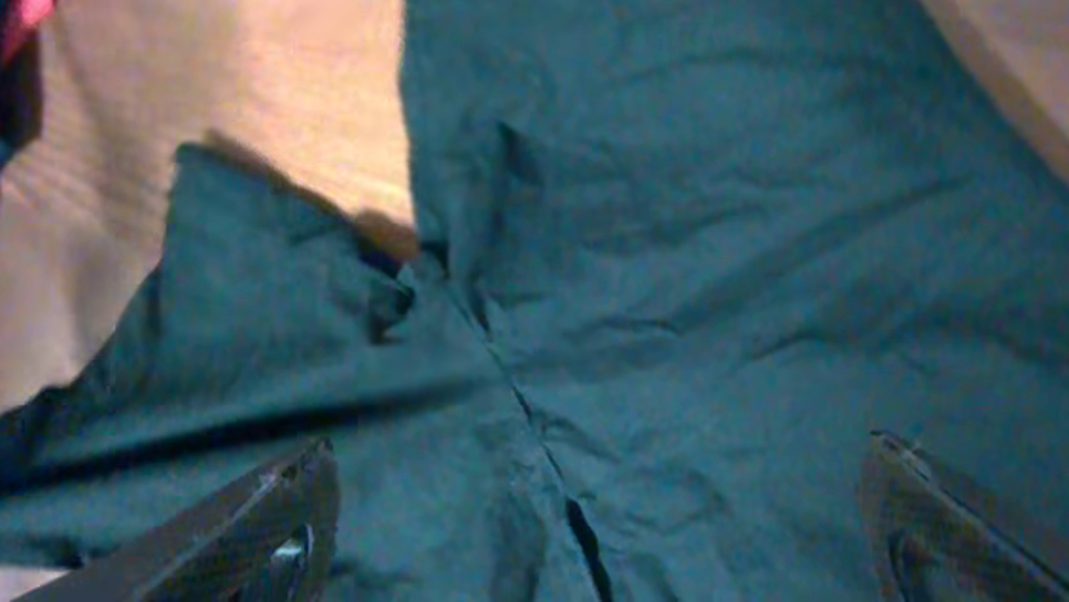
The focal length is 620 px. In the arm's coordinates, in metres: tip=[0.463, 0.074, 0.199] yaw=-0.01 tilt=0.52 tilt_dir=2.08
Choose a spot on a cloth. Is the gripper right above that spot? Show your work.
Cloth: pixel (761, 260)
Where the gripper would land: (712, 339)
Offset right in the picture ≈ 0.023 m
Offset up in the picture ≈ 0.038 m
Picture right, in the arm's axes = (cos(yaw), sin(yaw)) = (cos(-0.01), sin(-0.01)) = (1.000, -0.010)
Picture up, in the arm's axes = (-sin(yaw), cos(yaw)) = (0.010, 1.000)
Move = offset right · picture right + offset up · picture up = 0.023 · (1.000, -0.010) + 0.038 · (0.010, 1.000) = (0.023, 0.038) m
Target = tip + move = (0.463, 0.074) + (0.023, 0.038) = (0.486, 0.112) m
Length of the move = √(0.023² + 0.038²) = 0.044 m
Lined up (within 0.02 m)? 0.044 ≥ 0.02, so no
